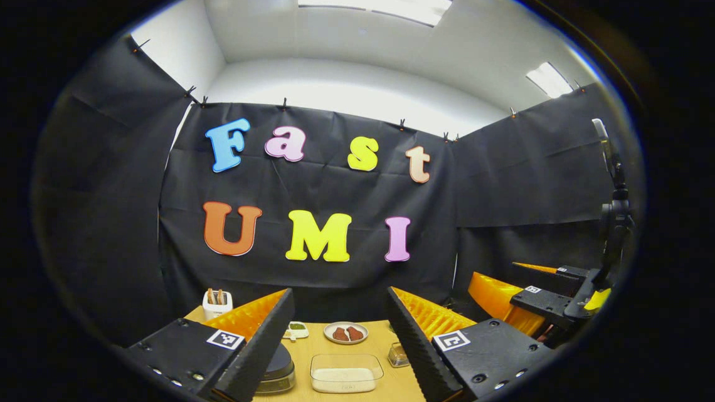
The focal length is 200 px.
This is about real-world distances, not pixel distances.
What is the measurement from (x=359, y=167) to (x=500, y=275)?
1.10 m

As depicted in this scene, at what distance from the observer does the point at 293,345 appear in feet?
1.72

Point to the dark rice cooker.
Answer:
(277,367)

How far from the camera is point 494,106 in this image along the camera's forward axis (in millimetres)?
2053

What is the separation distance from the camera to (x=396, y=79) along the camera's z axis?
1712 mm

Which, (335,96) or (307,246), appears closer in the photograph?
(307,246)

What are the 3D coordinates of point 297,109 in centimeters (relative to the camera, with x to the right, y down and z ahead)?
(-33.8, -60.2, 100.8)

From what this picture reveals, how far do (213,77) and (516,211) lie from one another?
258.4 centimetres

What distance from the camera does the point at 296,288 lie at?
2.806ft

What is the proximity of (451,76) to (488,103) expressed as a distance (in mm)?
683

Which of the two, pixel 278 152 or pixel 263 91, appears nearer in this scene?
pixel 278 152

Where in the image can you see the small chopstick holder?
(396,355)

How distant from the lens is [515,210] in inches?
34.32

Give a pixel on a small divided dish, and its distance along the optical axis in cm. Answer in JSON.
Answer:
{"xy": [296, 331], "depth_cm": 62.4}

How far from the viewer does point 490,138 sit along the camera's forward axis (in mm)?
1074

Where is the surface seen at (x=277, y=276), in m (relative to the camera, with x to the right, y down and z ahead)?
(-0.381, 0.415, 0.845)

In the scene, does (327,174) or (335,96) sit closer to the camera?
(327,174)

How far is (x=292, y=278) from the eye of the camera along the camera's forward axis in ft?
2.85

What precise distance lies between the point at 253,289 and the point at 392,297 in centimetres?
93.7

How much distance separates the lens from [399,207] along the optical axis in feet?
3.56

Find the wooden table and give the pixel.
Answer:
[379, 398]
